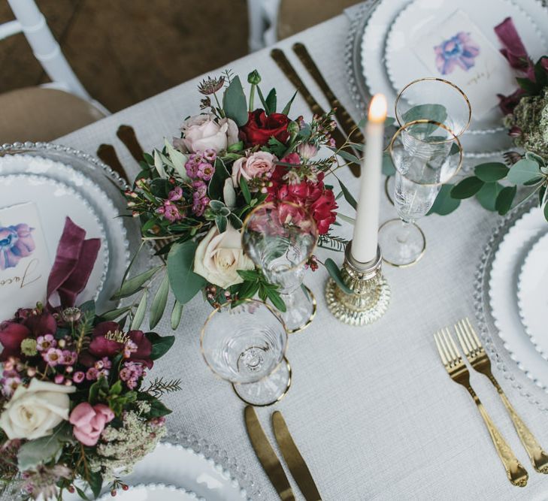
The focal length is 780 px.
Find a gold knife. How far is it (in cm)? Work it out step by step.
Pixel: (309, 98)
Edge pixels: (273, 49), (358, 176)
Apparent size = √((358 − 273)² + (176 − 49)²) = 153 px
Actual size ≈ 19.7 cm
Distance = focal length × actual size / apparent size = 780 × 19.7 / 153 = 100.4 cm
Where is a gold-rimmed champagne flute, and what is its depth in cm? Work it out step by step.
Pixel: (416, 185)
Edge pixels: (395, 265), (434, 121)
Apparent size = √((434 − 395)² + (265 − 121)²) = 149 px
Actual size ≈ 16.4 cm
Distance = focal length × actual size / apparent size = 780 × 16.4 / 149 = 85.9 cm
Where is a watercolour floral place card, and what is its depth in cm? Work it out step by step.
Pixel: (466, 60)
Edge pixels: (430, 25), (505, 95)
Apparent size = √((505 − 430)² + (95 − 25)²) = 103 px
Actual size ≈ 12.7 cm
Distance = focal length × actual size / apparent size = 780 × 12.7 / 103 = 96.2 cm
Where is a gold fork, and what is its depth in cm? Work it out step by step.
Pixel: (464, 380)
Edge pixels: (437, 332), (524, 485)
Apparent size = √((524 − 437)² + (485 − 332)²) = 176 px
Actual size ≈ 19.7 cm
Distance = focal length × actual size / apparent size = 780 × 19.7 / 176 = 87.3 cm
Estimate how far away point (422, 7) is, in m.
0.975
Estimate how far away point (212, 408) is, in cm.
86.5
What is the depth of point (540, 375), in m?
0.842
